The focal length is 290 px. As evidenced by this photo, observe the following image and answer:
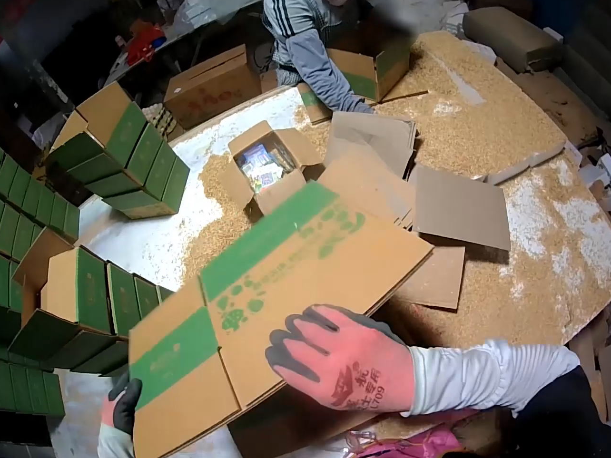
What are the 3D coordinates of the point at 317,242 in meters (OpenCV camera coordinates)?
(0.015, 0.017, 0.365)

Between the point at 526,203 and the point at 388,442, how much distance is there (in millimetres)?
711

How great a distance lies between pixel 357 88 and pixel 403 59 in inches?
8.68

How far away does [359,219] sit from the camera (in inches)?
13.97

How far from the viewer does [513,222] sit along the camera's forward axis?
63.0cm

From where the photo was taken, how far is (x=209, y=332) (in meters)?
0.343

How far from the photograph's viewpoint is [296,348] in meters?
0.239

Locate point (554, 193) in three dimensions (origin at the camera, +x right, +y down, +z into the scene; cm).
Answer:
(72.5, -10.1, 61.9)

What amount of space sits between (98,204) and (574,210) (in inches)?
72.49

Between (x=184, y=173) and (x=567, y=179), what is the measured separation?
4.285ft

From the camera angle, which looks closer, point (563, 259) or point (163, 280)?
point (563, 259)

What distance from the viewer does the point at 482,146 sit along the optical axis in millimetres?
662

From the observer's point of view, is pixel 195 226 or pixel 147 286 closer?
pixel 147 286

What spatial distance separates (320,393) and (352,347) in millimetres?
48

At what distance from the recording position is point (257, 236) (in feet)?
1.497

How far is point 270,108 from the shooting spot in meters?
1.065

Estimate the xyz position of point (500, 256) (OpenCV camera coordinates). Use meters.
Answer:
(0.481, 0.072, 0.607)

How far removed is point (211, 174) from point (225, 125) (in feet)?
0.896

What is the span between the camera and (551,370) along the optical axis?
20.0 cm

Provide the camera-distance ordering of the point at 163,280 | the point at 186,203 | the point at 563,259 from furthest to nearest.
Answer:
the point at 186,203
the point at 163,280
the point at 563,259

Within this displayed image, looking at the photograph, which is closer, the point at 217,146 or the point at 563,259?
the point at 563,259

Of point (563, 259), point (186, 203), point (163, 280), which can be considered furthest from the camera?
point (186, 203)

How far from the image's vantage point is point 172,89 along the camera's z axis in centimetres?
175.7
